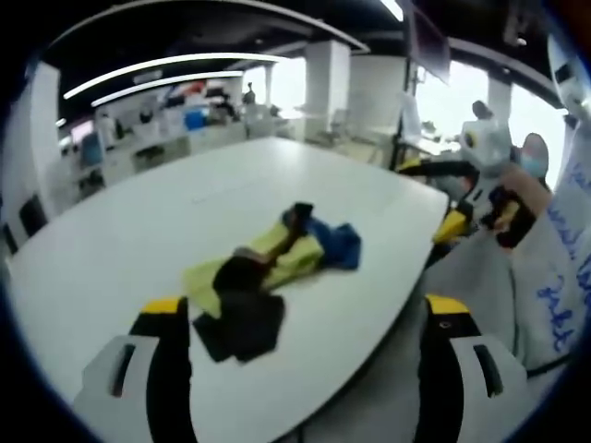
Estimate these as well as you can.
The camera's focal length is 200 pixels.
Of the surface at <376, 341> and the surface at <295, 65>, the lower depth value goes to the surface at <376, 341>.
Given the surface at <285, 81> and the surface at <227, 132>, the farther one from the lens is the surface at <285, 81>.
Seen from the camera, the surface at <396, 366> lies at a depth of 0.19 metres.
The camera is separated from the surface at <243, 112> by 2.42 metres.
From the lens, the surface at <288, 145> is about 1.11 metres away.
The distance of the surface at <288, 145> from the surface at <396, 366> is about 1.14 metres.
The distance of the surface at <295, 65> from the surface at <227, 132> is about 3.65 metres.
